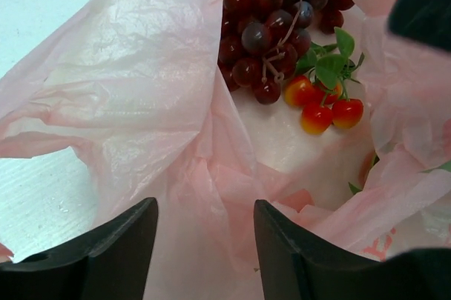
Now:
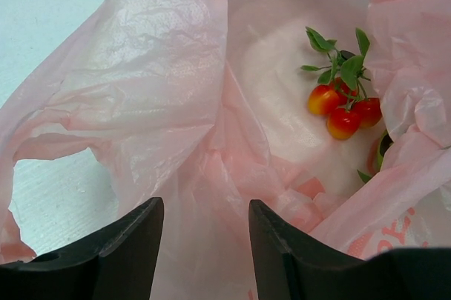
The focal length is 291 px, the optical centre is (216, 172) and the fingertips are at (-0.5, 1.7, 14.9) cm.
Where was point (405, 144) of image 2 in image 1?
[389, 163]
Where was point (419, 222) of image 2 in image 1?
[400, 242]
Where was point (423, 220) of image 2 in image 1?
[404, 239]
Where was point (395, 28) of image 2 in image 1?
[388, 43]
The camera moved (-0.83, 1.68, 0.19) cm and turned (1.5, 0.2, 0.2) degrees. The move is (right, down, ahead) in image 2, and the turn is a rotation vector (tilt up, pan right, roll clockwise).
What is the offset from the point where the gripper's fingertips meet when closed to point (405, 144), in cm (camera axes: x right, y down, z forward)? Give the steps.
Same point in image 1: (389, 163)
Lens distortion: small
With the camera's turn undone = (389, 163) rotated by (-1.5, -0.2, -0.2) degrees = (388, 170)
Disparity in y = 170 - 144 = 26 px
Pixels from centre = 170 - 172 = -2 px
Depth = (focal length * move down - pixels from centre * move ahead) / disparity = (291 * 1.68 - (-2) * 0.19) / 26 = (488.88 - (-0.38)) / 26 = 489.26 / 26 = 18.8 cm
Right of the camera: about 12.4 cm
Down from the camera: about -1.8 cm
Offset = (right, down, depth) - fingertips = (12.4, -1.8, 18.8) - (-0.5, 1.7, 14.9) = (12.9, -3.5, 3.9) cm
Would closing now pinch that exact spot? no
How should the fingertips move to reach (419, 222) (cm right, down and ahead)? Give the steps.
Same point in image 1: (400, 242)
Lens distortion: small
With the camera's turn undone = (400, 242) rotated by (-1.5, -0.2, -0.2) degrees = (400, 249)
Disparity in y = 249 - 222 = 27 px
Pixels from centre = 249 - 172 = 77 px
Depth = (focal length * move down - pixels from centre * move ahead) / disparity = (291 * 1.68 - 77 * 0.19) / 27 = (488.88 - 14.63) / 27 = 474.25 / 27 = 17.6 cm
Right of the camera: about 12.5 cm
Down from the camera: about 3.1 cm
Offset = (right, down, depth) - fingertips = (12.5, 3.1, 17.6) - (-0.5, 1.7, 14.9) = (13.0, 1.4, 2.7) cm
Would closing now pinch that exact spot? no
